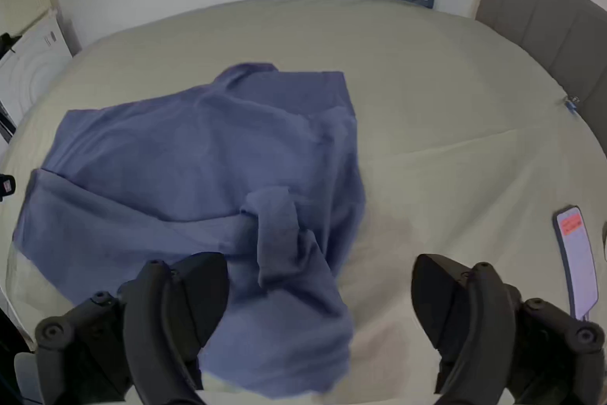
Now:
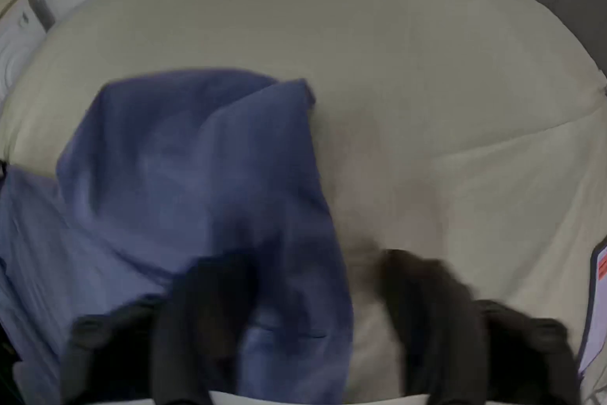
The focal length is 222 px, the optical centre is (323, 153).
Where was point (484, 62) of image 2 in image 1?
[444, 98]
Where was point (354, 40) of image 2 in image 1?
[363, 93]
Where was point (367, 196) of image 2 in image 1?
[376, 166]
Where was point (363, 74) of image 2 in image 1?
[369, 111]
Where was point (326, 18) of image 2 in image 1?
[345, 79]
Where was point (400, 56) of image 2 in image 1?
[389, 100]
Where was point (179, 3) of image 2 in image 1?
[239, 60]
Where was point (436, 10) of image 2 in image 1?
[414, 67]
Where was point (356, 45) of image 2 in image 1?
[364, 95]
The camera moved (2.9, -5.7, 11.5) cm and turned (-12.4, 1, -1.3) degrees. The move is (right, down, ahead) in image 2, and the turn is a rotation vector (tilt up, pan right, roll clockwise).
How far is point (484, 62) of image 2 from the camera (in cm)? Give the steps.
Same point in image 1: (444, 98)
Lens distortion: too large to triangulate
Estimated depth ≈ 16.2 cm
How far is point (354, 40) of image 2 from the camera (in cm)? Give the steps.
Same point in image 1: (363, 93)
Lens distortion: too large to triangulate
Estimated depth ≈ 16.1 cm
